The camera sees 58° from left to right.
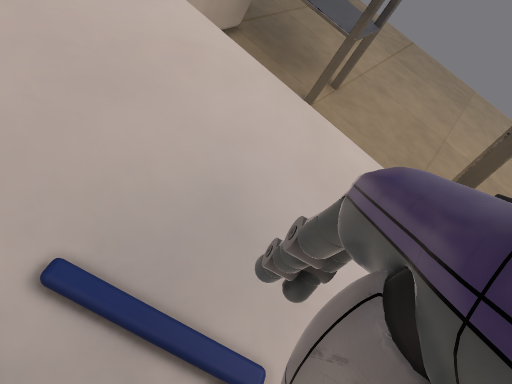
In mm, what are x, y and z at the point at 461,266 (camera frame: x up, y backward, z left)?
(-12, -73, -33)

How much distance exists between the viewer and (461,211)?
0.283 ft

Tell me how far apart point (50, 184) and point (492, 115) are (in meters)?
3.569

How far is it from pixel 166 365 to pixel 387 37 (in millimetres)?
3488

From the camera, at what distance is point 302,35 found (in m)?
2.636

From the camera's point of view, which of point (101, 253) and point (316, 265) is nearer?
point (316, 265)

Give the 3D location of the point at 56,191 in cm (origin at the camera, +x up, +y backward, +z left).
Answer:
(0.0, -29.4, 12.8)

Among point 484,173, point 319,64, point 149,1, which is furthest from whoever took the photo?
point 319,64

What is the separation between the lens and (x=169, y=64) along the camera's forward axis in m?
0.449

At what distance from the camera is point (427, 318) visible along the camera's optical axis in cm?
7.4

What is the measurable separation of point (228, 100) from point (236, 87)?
0.099 ft

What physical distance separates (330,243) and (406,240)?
0.220 feet

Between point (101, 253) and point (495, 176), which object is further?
point (495, 176)

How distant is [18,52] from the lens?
1.187 feet

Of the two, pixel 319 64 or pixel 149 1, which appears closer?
pixel 149 1

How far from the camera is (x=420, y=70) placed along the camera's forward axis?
3214 mm

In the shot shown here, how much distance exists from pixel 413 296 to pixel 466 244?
0.015 metres

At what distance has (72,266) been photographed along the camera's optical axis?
0.255 meters

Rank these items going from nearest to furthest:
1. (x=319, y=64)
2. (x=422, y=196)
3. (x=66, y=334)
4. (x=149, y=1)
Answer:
(x=422, y=196) → (x=66, y=334) → (x=149, y=1) → (x=319, y=64)

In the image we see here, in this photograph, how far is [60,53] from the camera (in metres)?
0.384

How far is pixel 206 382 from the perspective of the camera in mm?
258

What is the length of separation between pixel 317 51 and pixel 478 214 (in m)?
2.645

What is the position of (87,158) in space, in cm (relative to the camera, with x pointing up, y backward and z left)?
(2.4, -32.4, 11.9)
